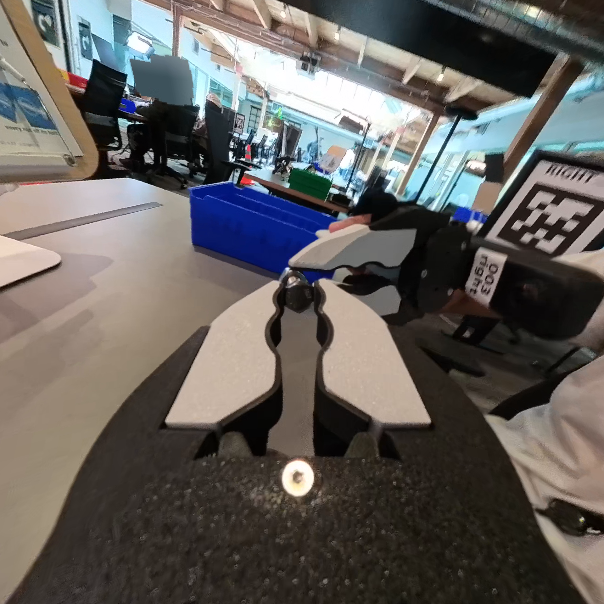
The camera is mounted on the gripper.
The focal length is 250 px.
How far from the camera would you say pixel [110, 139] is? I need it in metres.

The camera sees pixel [110, 139] at a depth of 2.503 metres.

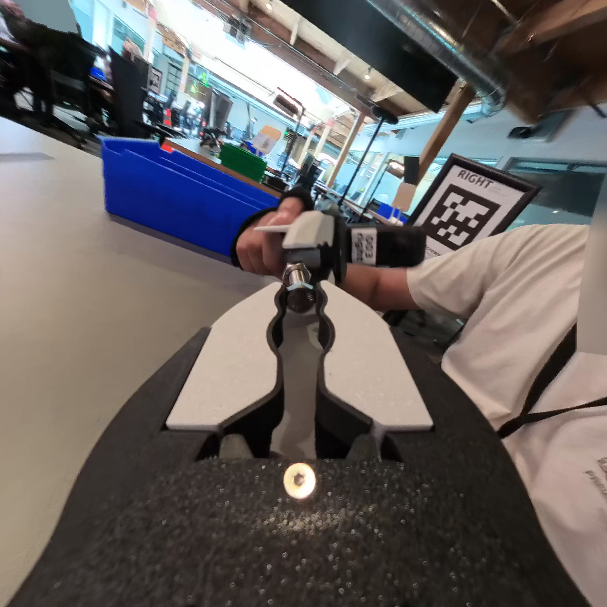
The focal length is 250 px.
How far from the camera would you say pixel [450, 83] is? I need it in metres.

The camera sees pixel [450, 83] at a depth of 3.467 metres.

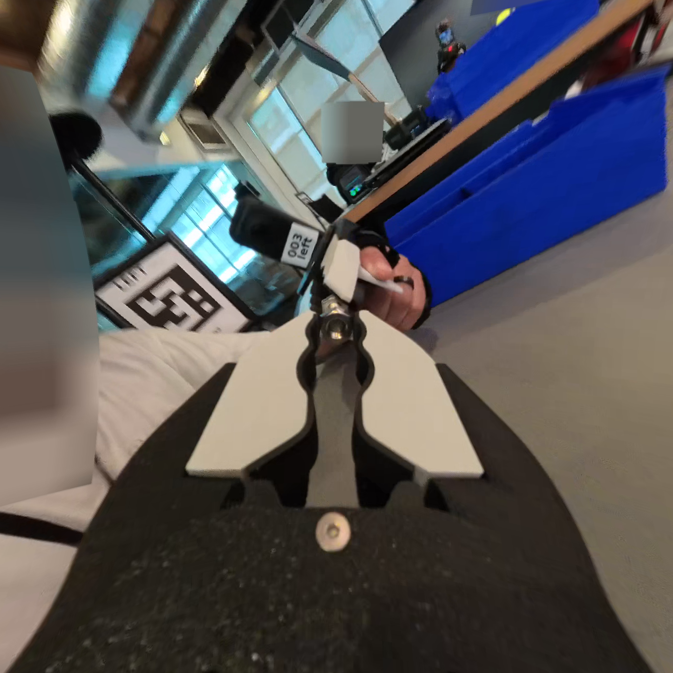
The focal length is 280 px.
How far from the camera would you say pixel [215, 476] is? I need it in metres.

The camera sees pixel [215, 476] at a depth of 0.062 metres.

